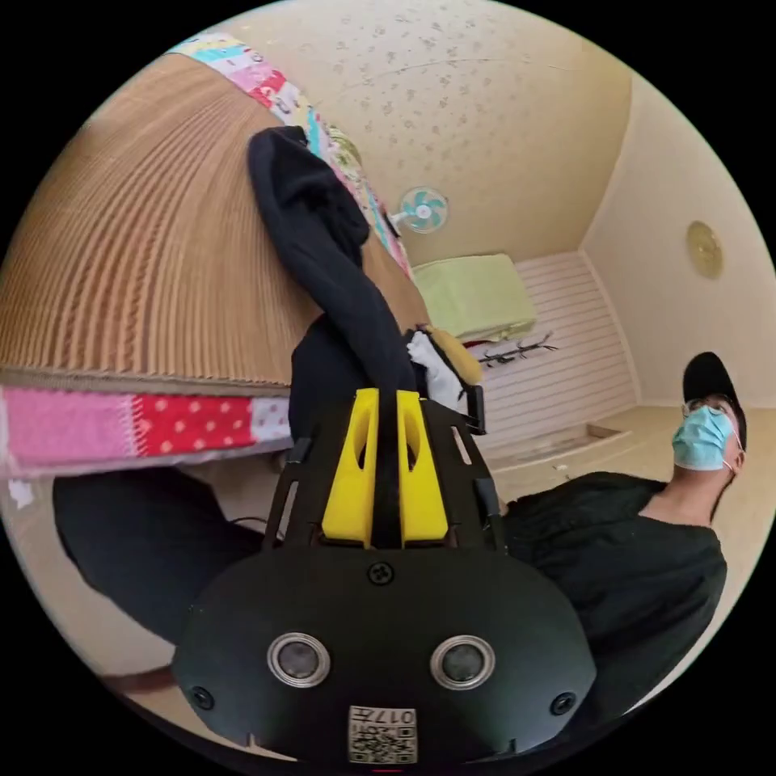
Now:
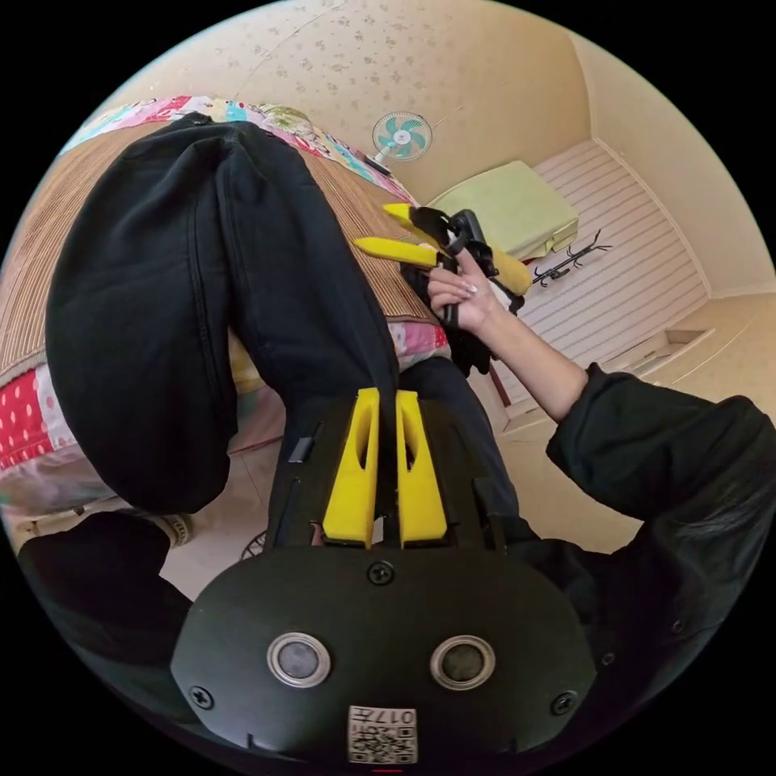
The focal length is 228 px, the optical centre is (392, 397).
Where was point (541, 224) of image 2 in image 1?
[503, 316]
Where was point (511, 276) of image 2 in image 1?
[466, 369]
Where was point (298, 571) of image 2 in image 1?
on the gripper
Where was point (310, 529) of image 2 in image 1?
on the gripper
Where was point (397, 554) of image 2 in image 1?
on the gripper
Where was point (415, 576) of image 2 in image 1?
on the gripper
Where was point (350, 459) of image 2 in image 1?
moved
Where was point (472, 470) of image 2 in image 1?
on the gripper
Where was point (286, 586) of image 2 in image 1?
on the gripper
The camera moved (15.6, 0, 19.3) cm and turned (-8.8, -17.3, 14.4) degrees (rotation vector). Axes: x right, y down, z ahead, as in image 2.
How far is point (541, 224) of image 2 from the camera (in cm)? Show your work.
Match in image 1: (503, 316)
Lens distortion: too large to triangulate
Depth by eye ≈ 121.0 cm
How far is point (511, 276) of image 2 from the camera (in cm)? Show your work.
Match in image 1: (466, 369)
Lens distortion: too large to triangulate
Depth by eye ≈ 54.2 cm
